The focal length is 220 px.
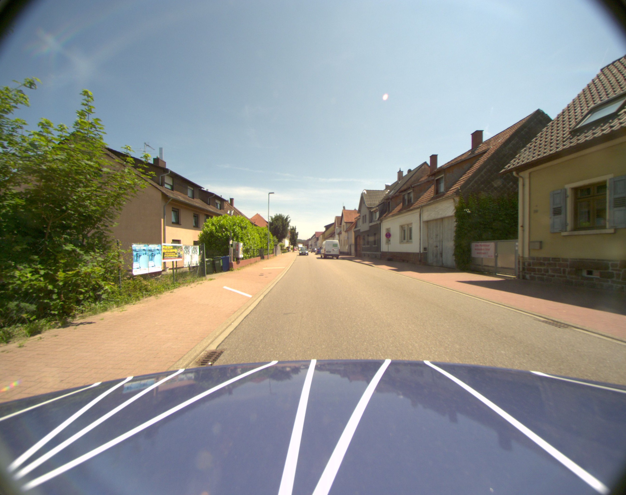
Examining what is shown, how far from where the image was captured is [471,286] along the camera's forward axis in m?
8.92

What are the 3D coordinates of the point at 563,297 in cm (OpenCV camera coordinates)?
(744, 143, 657)

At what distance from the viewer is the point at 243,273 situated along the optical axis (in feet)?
44.0

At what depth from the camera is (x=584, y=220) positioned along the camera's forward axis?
7709 mm

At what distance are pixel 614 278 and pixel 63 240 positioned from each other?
566 inches

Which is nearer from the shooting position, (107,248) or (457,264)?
(107,248)

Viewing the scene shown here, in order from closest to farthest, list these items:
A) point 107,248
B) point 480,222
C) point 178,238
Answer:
point 107,248, point 480,222, point 178,238

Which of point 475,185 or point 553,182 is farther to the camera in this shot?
point 475,185

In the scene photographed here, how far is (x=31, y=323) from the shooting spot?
3.77 meters

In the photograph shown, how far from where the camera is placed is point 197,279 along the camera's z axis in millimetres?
9808

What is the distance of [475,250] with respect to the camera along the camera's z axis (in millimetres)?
12368

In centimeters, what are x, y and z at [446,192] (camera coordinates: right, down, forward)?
(866, -375, 1442)

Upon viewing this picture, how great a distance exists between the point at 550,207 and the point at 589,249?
1.93 m

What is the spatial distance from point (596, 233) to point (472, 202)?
19.8ft

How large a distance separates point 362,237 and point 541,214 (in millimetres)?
24102

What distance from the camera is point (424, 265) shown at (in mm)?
16848

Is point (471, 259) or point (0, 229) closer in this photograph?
point (0, 229)

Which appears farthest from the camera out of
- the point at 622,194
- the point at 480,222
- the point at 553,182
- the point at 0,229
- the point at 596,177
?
the point at 480,222

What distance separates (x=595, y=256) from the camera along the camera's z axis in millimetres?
7074

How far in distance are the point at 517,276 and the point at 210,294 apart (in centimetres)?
1279

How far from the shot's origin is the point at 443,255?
15.0 m

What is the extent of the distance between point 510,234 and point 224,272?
17.7m

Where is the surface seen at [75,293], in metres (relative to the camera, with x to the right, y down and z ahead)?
(-4.82, 0.88, 4.44)
